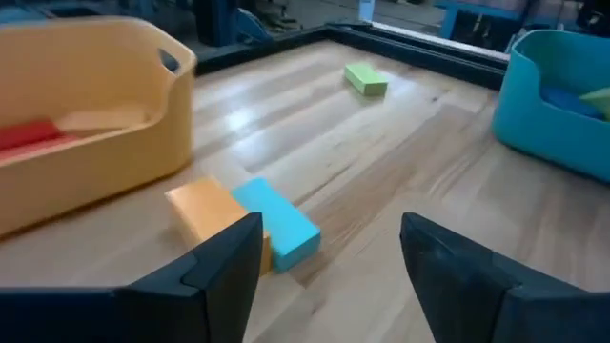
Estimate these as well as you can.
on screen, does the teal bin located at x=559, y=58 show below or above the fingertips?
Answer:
above
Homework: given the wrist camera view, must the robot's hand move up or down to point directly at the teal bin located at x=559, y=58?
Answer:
up
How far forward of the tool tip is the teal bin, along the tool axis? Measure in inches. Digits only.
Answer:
9.8
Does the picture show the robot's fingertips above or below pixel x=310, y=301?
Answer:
above
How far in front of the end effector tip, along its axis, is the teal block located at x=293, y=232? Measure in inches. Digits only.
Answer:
2.2
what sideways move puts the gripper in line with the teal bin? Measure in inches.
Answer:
right: 10.1
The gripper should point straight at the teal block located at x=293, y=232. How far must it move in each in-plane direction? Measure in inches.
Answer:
left: 0.7; down: 1.3
